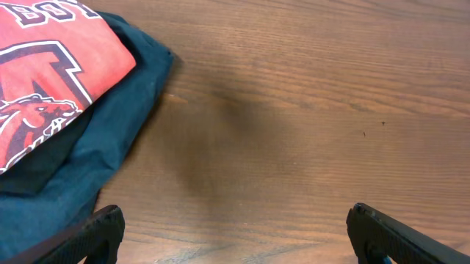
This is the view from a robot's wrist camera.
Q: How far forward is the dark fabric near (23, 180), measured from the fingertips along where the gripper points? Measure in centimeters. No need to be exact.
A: 10 centimeters.
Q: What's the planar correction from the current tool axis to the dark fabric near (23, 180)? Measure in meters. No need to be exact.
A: 0.19 meters to the left; 0.06 meters down.
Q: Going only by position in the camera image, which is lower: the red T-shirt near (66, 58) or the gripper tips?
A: The gripper tips.
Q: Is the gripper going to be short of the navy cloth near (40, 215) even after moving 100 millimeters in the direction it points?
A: No.
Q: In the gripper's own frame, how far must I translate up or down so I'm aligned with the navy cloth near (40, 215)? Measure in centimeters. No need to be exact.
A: 9 centimeters down.
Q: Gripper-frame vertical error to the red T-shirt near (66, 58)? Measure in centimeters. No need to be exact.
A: 4 centimeters up.
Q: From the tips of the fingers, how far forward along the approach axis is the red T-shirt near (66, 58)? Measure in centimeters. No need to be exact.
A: 13 centimeters.
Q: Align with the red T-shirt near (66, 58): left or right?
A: Left.
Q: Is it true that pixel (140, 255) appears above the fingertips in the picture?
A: No.
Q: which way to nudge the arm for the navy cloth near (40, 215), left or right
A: Left.
